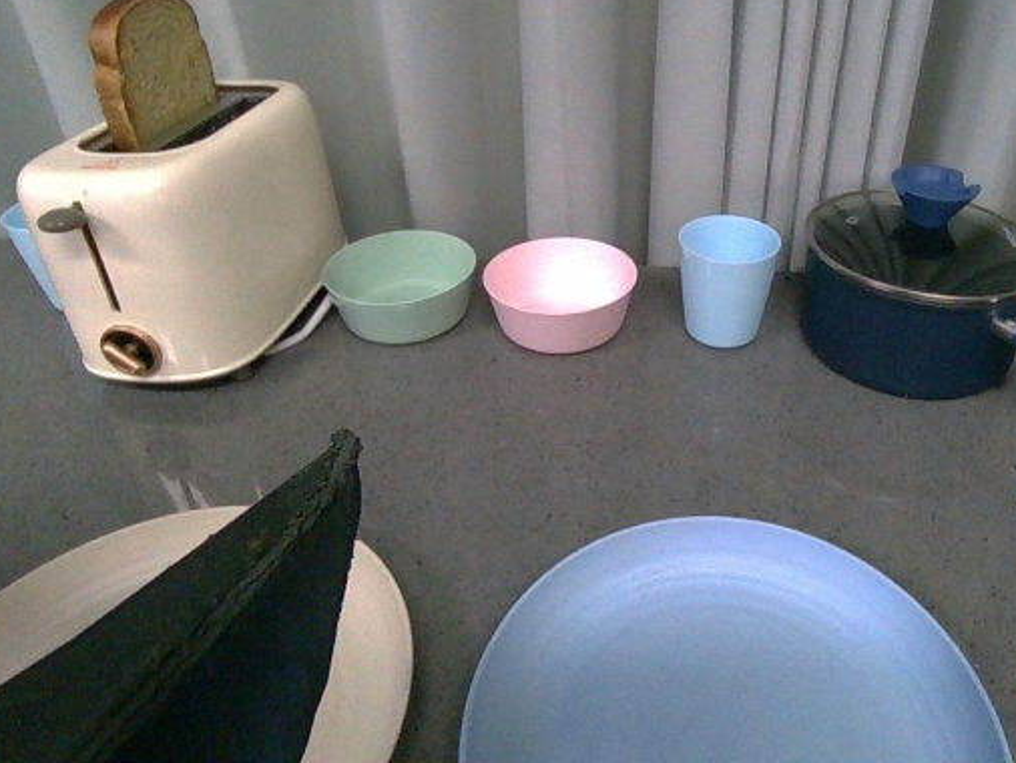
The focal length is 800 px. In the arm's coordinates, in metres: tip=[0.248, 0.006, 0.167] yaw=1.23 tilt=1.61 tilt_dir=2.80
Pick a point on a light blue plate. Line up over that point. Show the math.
Light blue plate: pixel (719, 641)
Spot straight below the gripper: below the image
Gap right in the image ≈ 0.034 m
Gap up in the image ≈ 0.183 m
Image right, in the arm's axes = (cos(yaw), sin(yaw)) = (cos(1.23), sin(1.23)) = (0.334, 0.942)
Image up, in the arm's axes = (-sin(yaw), cos(yaw)) = (-0.942, 0.334)
Move = gap right × image right + gap up × image up = 0.034 × (0.334, 0.942) + 0.183 × (-0.942, 0.334) = (-0.161, 0.093) m
New position = tip + move = (0.248, 0.006) + (-0.161, 0.093) = (0.087, 0.099) m
Distance to move = √((-0.161)² + 0.093²) = 0.186 m
Lined up already (within 0.02 m)? 0.186 ≥ 0.02, so no
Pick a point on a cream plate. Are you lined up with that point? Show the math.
Cream plate: pixel (67, 593)
Spot straight below the gripper: below the image
Gap right in the image ≈ -0.283 m
Gap up in the image ≈ 0.194 m
Image right, in the arm's axes = (cos(yaw), sin(yaw)) = (cos(1.23), sin(1.23)) = (0.334, 0.942)
Image up, in the arm's axes = (-sin(yaw), cos(yaw)) = (-0.942, 0.334)
Move = gap right × image right + gap up × image up = -0.283 × (0.334, 0.942) + 0.194 × (-0.942, 0.334) = (-0.277, -0.202) m
New position = tip + move = (0.248, 0.006) + (-0.277, -0.202) = (-0.029, -0.196) m
Distance to move = √((-0.277)² + (-0.202)²) = 0.343 m
Lined up (within 0.02 m)? 0.343 ≥ 0.02, so no
